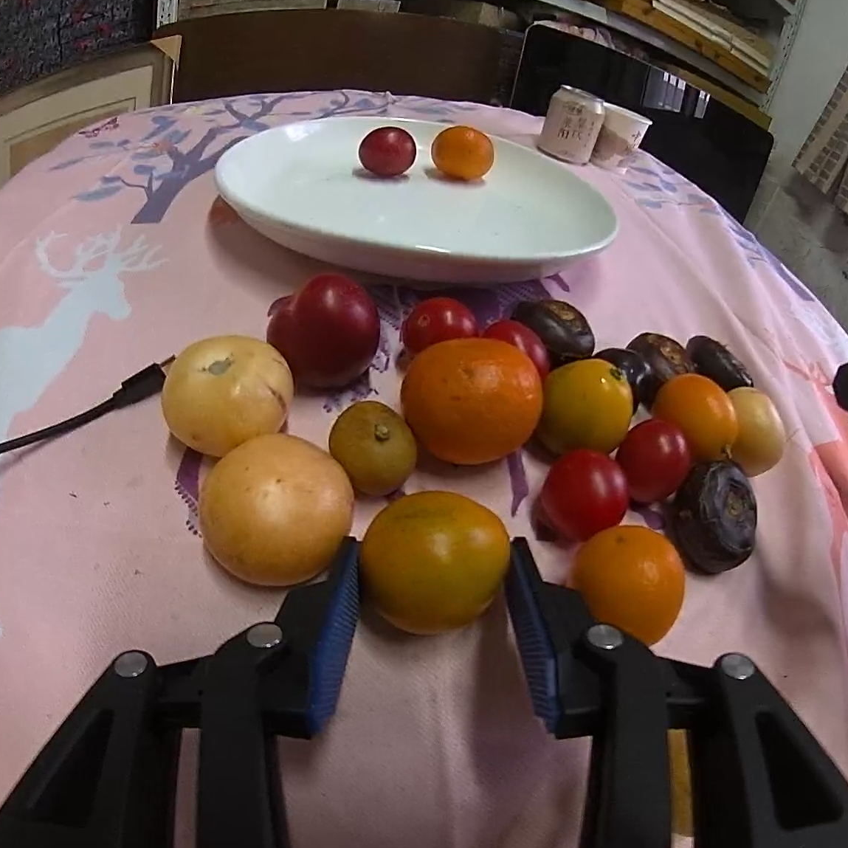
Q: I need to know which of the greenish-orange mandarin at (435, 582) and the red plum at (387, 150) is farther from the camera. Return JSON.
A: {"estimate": "red plum"}
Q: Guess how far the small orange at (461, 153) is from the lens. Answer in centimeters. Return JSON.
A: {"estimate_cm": 27.8}
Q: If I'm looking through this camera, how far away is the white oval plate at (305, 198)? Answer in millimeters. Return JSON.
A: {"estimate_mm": 251}
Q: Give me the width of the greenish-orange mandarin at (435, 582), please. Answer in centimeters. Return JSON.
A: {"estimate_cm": 3.7}
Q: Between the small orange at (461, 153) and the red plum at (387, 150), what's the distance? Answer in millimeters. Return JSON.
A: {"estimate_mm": 54}
